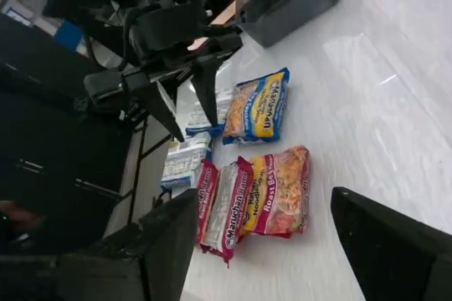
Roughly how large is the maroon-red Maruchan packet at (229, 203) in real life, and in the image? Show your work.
Actual size: about 13.3 cm
Edges: (216, 254), (241, 157)
Apparent size = sqrt((241 - 216)^2 + (254 - 157)^2) = 100 px
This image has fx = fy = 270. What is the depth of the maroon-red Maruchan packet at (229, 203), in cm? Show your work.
Depth = focal length * actual size / apparent size = 270 * 13.3 / 100 = 35.9 cm
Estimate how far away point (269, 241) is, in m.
0.365
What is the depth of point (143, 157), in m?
2.595
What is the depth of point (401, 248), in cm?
6.6
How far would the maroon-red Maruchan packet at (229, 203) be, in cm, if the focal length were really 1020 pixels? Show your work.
Depth = focal length * actual size / apparent size = 1020 * 13.3 / 100 = 135.7 cm
